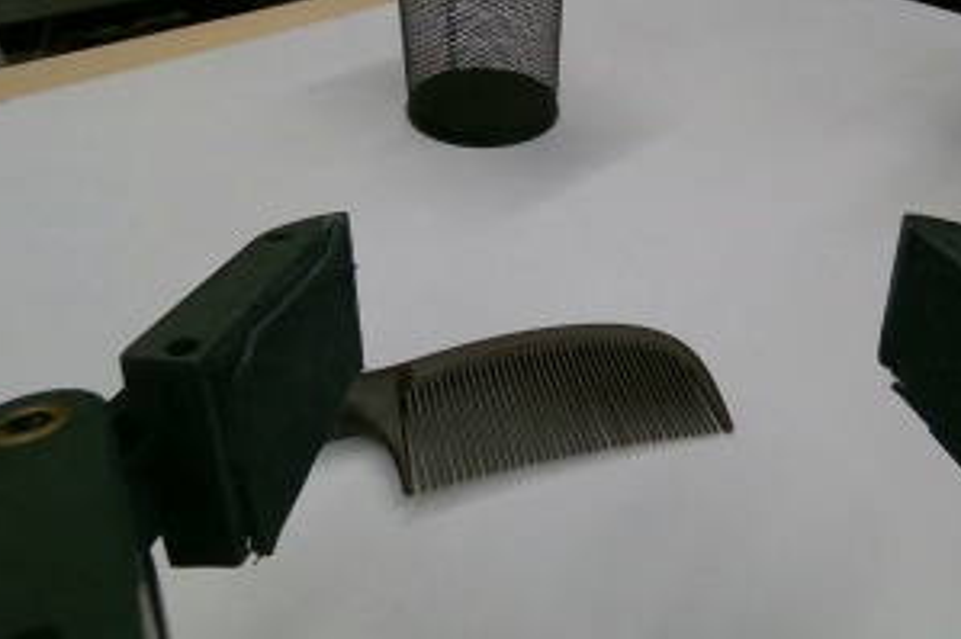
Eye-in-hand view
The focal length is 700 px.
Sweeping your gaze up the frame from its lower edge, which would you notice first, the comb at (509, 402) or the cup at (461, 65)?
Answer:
the comb
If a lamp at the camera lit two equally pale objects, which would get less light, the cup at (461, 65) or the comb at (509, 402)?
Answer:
the cup
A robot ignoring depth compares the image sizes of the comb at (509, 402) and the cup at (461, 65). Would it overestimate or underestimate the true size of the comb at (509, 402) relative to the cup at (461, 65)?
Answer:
overestimate
